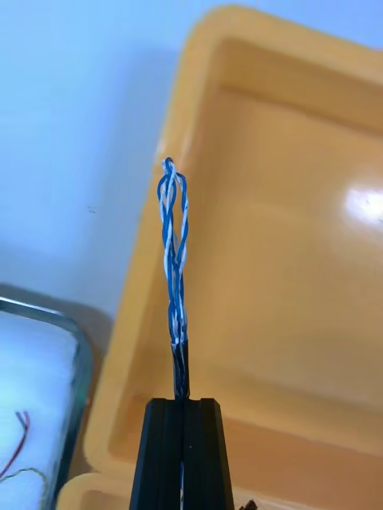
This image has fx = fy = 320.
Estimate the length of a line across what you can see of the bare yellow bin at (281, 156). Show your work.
Actual size ≈ 30.2 cm
Edge pixels: (232, 482), (304, 28)
Size in the image = √((304 - 232)² + (482 - 28)²) = 460 px
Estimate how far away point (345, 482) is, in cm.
25.7
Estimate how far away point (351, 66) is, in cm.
17.8
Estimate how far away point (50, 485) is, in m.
0.297
